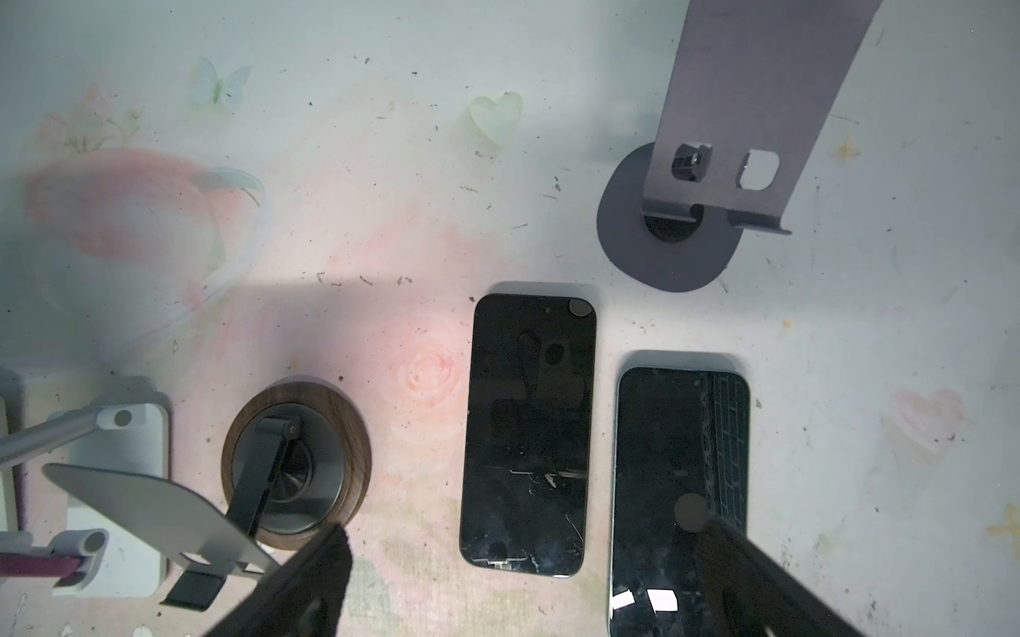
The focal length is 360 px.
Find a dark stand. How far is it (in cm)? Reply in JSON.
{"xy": [651, 265], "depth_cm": 21.6}
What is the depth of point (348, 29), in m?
0.245
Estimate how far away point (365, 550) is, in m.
0.219
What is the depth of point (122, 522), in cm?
15.7
